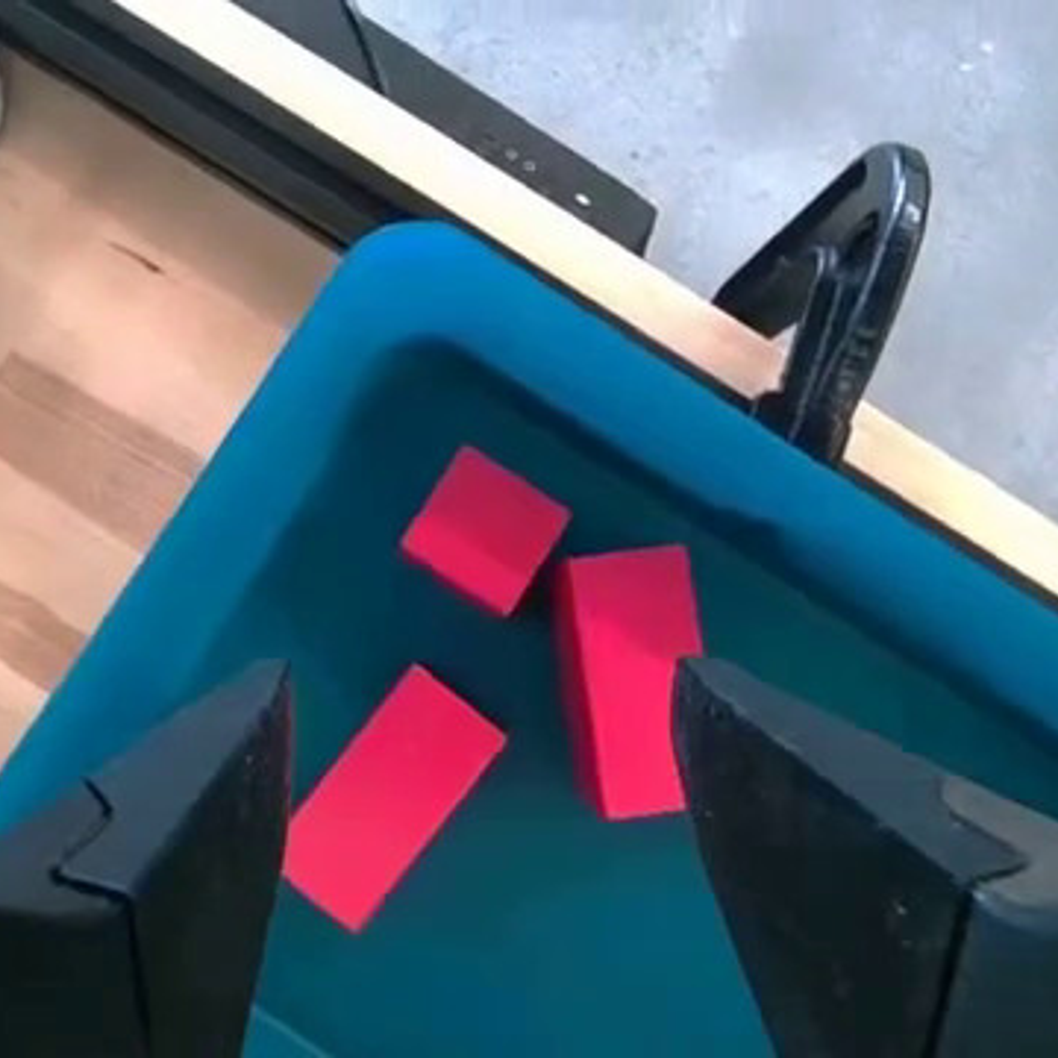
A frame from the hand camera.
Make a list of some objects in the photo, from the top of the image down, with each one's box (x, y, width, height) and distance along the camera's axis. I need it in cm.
- black clamp: [714, 144, 218, 320], 23.8 cm
- red block: [403, 447, 167, 170], 22.7 cm
- red block: [555, 547, 147, 273], 22.3 cm
- red block: [282, 664, 223, 268], 23.2 cm

